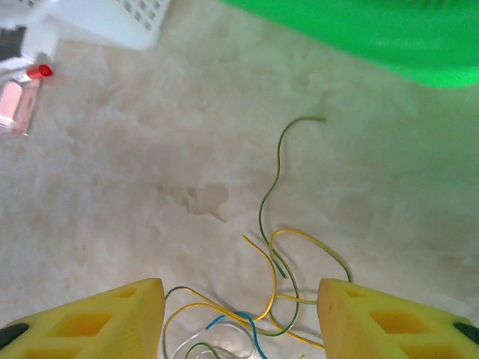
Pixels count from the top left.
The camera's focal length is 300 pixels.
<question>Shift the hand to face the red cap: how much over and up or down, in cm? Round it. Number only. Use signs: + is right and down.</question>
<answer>-27, -4</answer>
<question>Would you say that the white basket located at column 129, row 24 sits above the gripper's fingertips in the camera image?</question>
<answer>yes</answer>
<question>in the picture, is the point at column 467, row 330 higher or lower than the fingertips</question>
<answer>lower</answer>
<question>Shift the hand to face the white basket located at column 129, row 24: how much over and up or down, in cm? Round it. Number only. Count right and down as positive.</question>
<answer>-10, -9</answer>
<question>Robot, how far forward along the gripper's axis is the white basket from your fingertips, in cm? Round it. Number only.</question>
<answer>22</answer>
